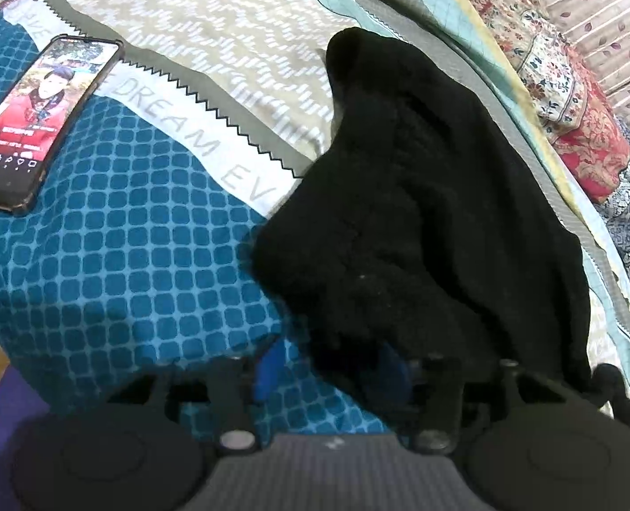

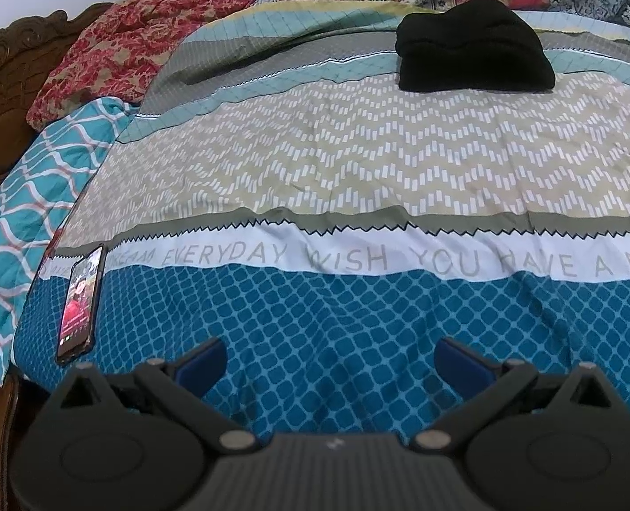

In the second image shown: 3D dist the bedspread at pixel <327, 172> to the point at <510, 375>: 10.5 in.
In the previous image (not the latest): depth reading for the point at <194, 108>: 7.7 in.
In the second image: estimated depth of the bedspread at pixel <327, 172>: 12.4 in.
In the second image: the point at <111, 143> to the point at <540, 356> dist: 32.5 in.
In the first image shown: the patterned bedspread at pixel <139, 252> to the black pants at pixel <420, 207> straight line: 6.5 in.
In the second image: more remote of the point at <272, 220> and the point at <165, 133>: The point at <165, 133>.
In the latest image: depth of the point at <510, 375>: 3.1 in.
